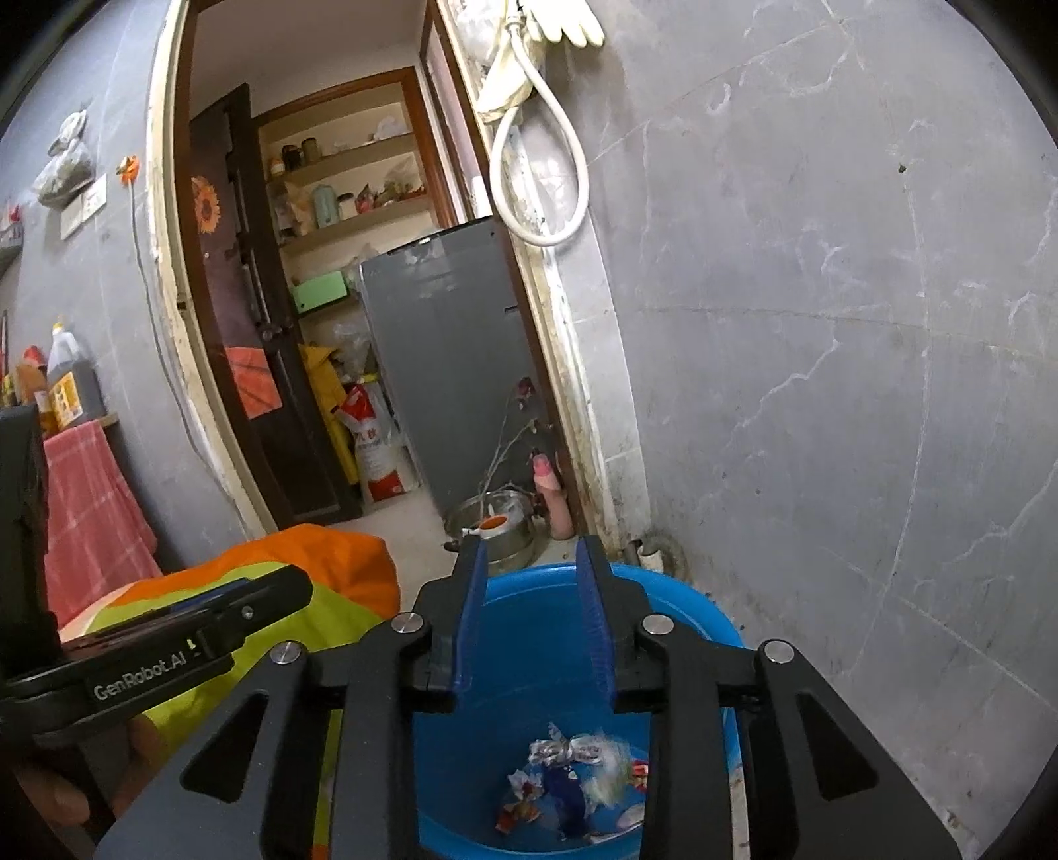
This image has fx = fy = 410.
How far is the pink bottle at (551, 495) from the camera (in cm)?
110.6
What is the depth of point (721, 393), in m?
0.551
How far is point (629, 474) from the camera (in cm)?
88.9
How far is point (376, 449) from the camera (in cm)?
159.2
